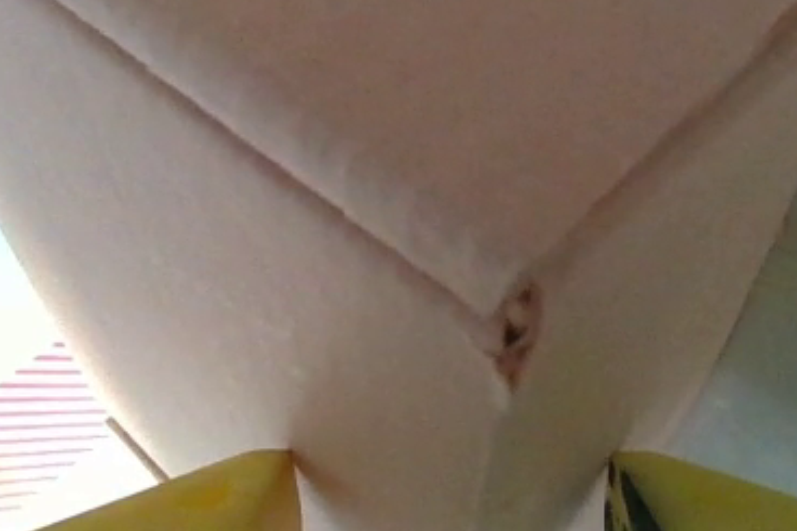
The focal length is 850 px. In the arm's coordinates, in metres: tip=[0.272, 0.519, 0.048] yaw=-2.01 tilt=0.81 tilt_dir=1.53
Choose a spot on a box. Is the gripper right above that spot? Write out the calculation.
Box: at (406, 150)
Spot straight below the gripper: (451, 495)
Error right in the image ≈ 0.004 m
Error up in the image ≈ 0.056 m
Image right, in the arm's axes = (cos(yaw), sin(yaw)) = (cos(-2.01), sin(-2.01)) = (-0.425, -0.905)
Image up, in the arm's axes = (-sin(yaw), cos(yaw)) = (0.905, -0.425)
Move = error right × image right + error up × image up = 0.004 × (-0.425, -0.905) + 0.056 × (0.905, -0.425) = (0.049, -0.027) m
New position = tip + move = (0.272, 0.519) + (0.049, -0.027) = (0.321, 0.492) m
Distance to move = √(0.049² + (-0.027)²) = 0.056 m
Lined up (within 0.02 m)? 0.056 ≥ 0.02, so no
